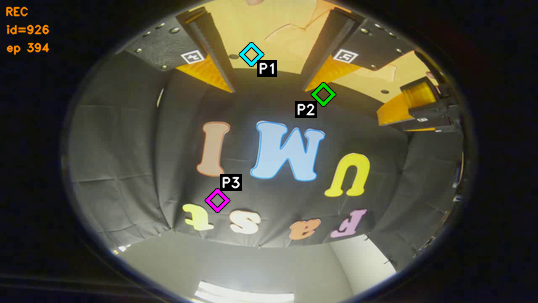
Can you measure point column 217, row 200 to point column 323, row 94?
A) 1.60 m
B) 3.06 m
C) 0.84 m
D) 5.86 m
C)
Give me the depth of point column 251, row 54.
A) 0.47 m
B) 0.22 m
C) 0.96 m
A)
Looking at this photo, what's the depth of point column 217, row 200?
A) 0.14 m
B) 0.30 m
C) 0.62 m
C)
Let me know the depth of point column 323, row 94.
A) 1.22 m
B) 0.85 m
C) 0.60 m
C)
